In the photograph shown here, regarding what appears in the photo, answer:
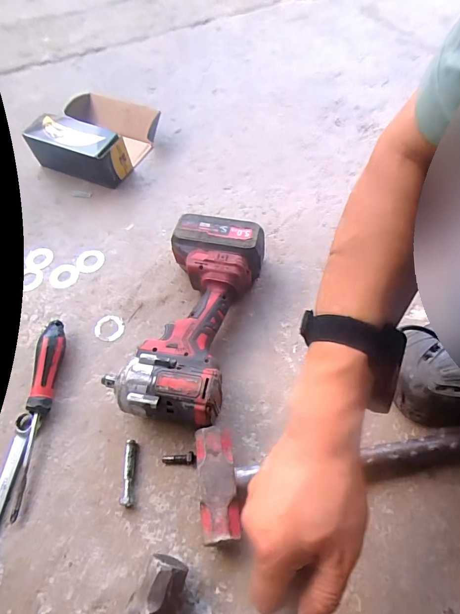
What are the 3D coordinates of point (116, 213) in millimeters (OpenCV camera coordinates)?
(-187, -155, 631)

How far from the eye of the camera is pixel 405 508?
39.2cm

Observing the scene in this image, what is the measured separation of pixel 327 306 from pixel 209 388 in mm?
173

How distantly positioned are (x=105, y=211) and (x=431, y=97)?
1.711ft

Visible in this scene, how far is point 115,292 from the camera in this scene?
1.807 ft

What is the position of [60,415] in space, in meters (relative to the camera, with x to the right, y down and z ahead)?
(-0.207, 0.132, 0.464)

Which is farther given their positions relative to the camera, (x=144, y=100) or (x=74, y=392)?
(x=144, y=100)

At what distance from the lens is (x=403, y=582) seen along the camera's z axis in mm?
358

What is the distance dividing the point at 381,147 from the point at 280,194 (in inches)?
13.99

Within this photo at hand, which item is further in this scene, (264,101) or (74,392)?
(264,101)

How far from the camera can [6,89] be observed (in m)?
0.822

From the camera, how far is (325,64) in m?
0.817

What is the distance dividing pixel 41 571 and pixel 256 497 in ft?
0.888

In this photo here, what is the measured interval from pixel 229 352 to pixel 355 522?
270 mm

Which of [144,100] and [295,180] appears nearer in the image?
[295,180]

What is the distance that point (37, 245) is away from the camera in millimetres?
606

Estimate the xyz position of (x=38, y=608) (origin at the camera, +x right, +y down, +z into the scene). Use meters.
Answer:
(-0.187, 0.294, 0.371)

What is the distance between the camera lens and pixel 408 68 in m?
0.802

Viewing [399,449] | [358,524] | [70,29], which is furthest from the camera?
[70,29]

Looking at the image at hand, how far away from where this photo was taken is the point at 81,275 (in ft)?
1.867

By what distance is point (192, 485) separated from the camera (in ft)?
1.376

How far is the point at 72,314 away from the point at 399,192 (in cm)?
44.3

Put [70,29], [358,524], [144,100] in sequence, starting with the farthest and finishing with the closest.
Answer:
[70,29]
[144,100]
[358,524]
